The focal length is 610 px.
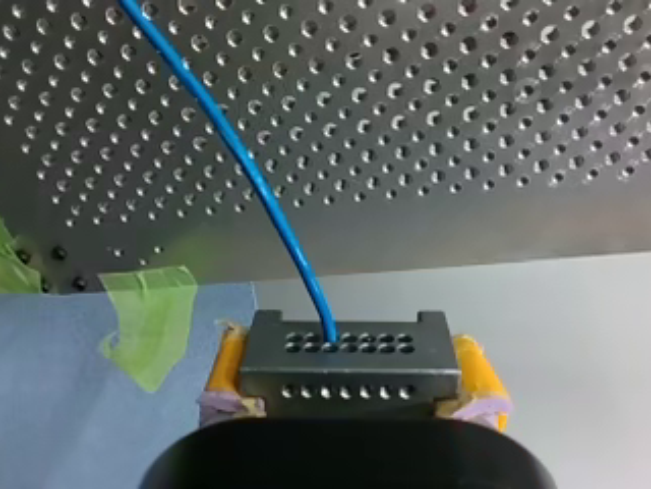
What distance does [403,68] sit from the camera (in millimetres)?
320

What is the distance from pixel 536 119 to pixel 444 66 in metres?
0.059

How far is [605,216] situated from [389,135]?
0.467ft

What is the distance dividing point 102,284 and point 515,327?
36.3 centimetres

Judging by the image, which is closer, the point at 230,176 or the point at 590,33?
the point at 590,33

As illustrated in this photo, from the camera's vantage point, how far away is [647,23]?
293mm

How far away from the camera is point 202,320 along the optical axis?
0.568 m

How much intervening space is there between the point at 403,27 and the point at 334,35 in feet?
0.115

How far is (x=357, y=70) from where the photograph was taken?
0.324 m

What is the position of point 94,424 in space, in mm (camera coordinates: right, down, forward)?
(-229, 179, 612)

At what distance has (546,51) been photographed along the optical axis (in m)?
0.307

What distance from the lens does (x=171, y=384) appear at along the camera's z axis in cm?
60.0

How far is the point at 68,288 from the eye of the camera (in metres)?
0.459

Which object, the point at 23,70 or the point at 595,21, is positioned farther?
the point at 23,70

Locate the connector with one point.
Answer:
(346,347)

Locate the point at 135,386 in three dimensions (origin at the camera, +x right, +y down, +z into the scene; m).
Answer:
(-0.186, 0.139, 0.603)

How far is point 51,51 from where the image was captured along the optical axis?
336 mm
